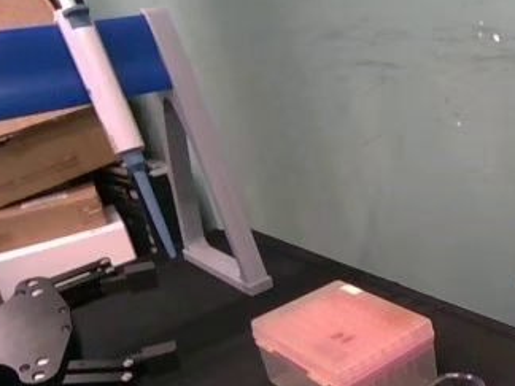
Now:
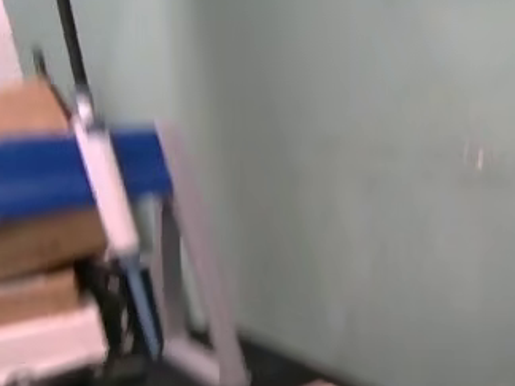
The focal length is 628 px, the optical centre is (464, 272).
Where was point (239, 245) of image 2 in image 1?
[254, 147]
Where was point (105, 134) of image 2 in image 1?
[91, 24]
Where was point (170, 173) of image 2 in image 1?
[167, 67]
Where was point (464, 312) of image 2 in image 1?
[487, 202]
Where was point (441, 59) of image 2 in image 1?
out of view
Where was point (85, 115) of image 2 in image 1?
[66, 3]
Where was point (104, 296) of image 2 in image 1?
[127, 208]
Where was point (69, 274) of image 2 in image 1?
[90, 187]
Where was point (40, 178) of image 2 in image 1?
[29, 77]
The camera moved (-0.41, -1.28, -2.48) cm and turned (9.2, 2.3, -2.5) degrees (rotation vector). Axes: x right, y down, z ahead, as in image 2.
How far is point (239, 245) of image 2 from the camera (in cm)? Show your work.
Same point in image 1: (254, 147)
Lens distortion: small
Corrected for the turn = (254, 147) rotated by (-9.2, -2.3, 2.5) degrees = (234, 239)
Disparity in y = 239 - 245 = -6 px, too small to triangulate
Estimated depth ≈ 135.9 cm
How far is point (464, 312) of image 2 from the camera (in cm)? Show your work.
Same point in image 1: (487, 202)
Lens distortion: small
Corrected for the turn = (487, 202) rotated by (-9.2, -2.3, 2.5) degrees = (463, 304)
Disparity in y = 304 - 312 = -8 px, too small to triangulate
Estimated depth ≈ 91.3 cm
